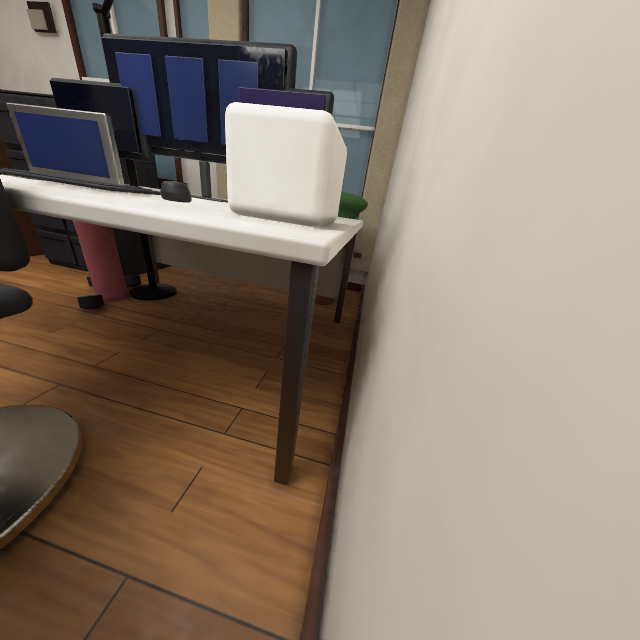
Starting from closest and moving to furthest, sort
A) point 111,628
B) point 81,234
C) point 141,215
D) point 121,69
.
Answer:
point 141,215, point 111,628, point 121,69, point 81,234

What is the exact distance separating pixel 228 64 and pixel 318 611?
1.756 metres

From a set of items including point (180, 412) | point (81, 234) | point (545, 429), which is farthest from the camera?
point (81, 234)

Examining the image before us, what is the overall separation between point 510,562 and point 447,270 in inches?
6.84

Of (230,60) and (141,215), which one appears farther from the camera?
(230,60)

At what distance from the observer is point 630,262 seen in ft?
0.204

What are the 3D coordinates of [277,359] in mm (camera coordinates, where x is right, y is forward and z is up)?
(-243, 1338, -226)

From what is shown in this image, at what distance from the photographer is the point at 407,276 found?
0.355 metres

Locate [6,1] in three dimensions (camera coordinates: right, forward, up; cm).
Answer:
(-300.1, 223.6, 304.8)

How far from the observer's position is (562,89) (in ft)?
0.337

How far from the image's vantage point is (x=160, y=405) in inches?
37.72

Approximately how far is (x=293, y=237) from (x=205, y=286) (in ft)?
6.774

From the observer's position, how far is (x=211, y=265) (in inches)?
76.79

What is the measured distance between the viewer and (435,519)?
0.428 feet

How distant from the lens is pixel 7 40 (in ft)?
7.783

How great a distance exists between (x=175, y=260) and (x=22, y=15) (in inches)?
115.70

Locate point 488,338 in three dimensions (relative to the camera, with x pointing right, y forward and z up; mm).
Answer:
(85, 117, -9)

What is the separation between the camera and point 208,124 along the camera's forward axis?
107.8 cm

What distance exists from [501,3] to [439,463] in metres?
0.376

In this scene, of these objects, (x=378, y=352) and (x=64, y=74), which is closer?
(x=378, y=352)

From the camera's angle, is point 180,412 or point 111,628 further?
point 180,412

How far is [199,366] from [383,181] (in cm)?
210.9

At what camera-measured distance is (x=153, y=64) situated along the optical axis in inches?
40.45
